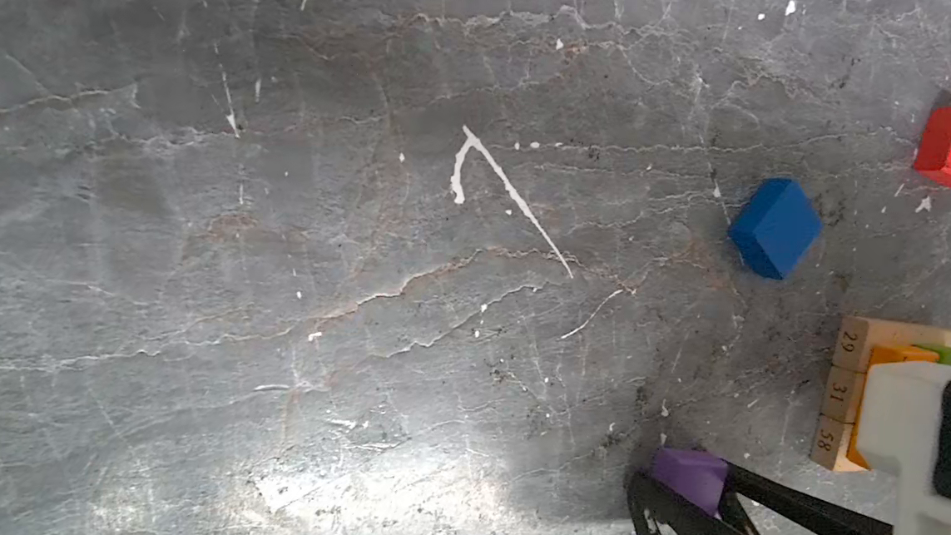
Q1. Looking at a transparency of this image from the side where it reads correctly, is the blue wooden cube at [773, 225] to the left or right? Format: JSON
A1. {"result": "right"}

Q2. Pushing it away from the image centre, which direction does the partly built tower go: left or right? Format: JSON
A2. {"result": "right"}

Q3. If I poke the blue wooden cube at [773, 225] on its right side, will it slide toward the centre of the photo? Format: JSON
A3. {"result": "yes"}

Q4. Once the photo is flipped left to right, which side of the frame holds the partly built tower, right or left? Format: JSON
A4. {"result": "left"}

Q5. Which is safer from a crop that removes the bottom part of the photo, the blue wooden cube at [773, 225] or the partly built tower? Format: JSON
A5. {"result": "the blue wooden cube"}

